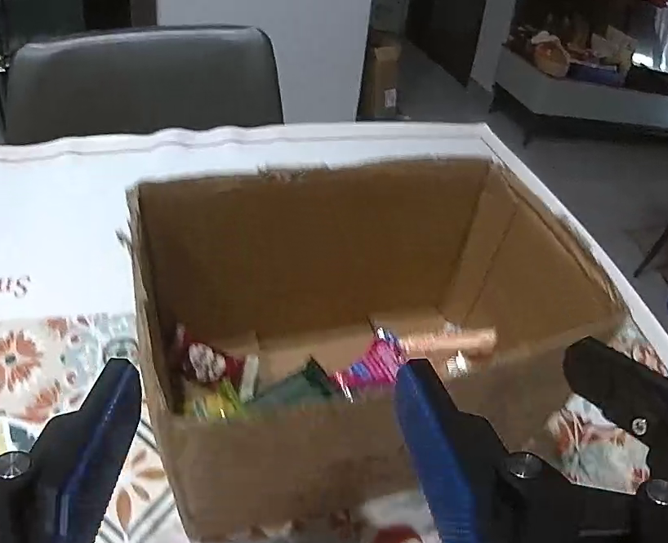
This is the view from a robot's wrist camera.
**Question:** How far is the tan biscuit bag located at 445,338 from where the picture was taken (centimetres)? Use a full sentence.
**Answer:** From the viewpoint of this photo, the tan biscuit bag located at 445,338 is 33.4 centimetres away.

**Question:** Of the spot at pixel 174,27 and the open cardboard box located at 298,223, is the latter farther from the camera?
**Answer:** nope

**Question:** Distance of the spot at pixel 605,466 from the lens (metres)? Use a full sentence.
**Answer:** The range from the camera to the spot at pixel 605,466 is 0.328 metres.

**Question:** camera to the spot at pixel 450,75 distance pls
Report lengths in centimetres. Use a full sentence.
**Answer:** The estimated depth of the spot at pixel 450,75 from the camera is 290.8 centimetres.

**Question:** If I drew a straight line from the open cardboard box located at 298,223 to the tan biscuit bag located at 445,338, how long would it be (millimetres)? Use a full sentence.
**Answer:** The Euclidean distance from the open cardboard box located at 298,223 to the tan biscuit bag located at 445,338 measures 127 millimetres.

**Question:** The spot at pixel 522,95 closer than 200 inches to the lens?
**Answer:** yep

